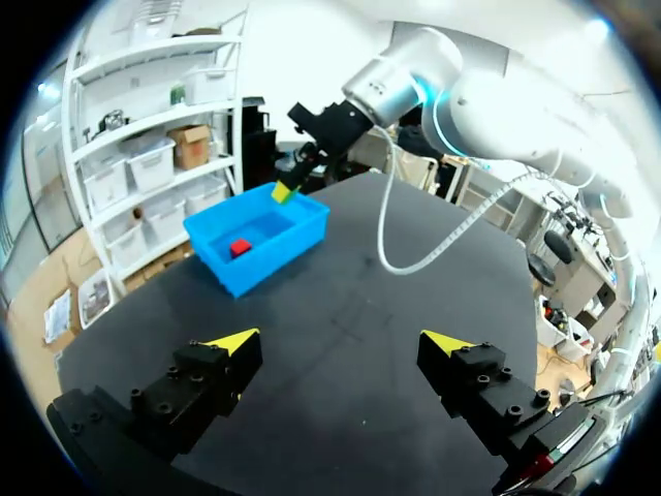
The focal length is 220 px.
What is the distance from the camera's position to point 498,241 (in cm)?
58.9

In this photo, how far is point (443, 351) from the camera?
0.265 ft

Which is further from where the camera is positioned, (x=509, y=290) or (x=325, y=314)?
(x=509, y=290)

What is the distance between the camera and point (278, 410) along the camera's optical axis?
0.191 m

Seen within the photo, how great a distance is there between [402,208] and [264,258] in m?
0.452

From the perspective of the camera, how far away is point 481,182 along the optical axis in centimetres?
244.6

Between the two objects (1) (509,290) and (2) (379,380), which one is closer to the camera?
(2) (379,380)

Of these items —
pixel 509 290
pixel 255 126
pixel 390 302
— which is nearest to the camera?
pixel 390 302

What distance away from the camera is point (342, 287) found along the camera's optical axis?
0.354m

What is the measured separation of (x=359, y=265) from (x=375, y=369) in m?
0.199

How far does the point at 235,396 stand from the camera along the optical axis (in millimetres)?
71

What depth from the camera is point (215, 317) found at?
0.877 feet

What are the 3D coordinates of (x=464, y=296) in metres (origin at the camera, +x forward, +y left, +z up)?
(0.376, -0.246, -0.085)

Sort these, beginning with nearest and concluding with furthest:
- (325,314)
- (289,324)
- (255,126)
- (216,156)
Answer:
(289,324)
(325,314)
(216,156)
(255,126)

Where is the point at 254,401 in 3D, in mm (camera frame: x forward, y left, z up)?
(193, 98, -170)

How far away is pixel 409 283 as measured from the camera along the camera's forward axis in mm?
384

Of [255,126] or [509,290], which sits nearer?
[509,290]

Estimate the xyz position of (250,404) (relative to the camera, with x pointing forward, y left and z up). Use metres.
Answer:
(0.189, 0.102, -0.173)

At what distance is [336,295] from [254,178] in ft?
5.279

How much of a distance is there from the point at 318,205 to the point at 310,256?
0.099 metres

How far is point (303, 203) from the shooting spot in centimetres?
42.5

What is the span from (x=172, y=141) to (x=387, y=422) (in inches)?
58.61

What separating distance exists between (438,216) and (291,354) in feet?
1.903
